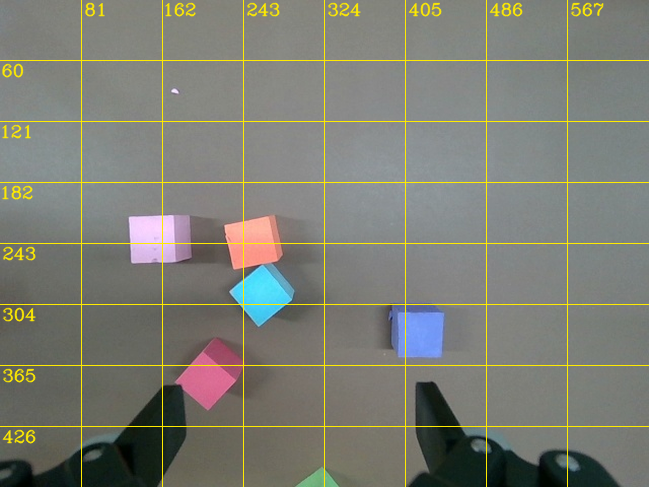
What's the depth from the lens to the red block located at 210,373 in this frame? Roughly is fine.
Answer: 53 centimeters
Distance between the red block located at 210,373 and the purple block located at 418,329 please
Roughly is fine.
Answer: 28 centimeters
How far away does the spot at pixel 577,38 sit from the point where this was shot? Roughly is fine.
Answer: 53 centimeters
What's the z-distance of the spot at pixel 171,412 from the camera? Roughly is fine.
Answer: 14 centimeters
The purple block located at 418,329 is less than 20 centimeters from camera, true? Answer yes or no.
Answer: no
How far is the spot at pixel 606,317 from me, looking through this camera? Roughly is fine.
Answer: 56 centimeters
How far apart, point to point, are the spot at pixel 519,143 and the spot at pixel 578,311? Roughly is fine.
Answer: 26 centimeters
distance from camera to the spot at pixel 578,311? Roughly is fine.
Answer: 56 centimeters
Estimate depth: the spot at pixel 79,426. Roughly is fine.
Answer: 59 centimeters
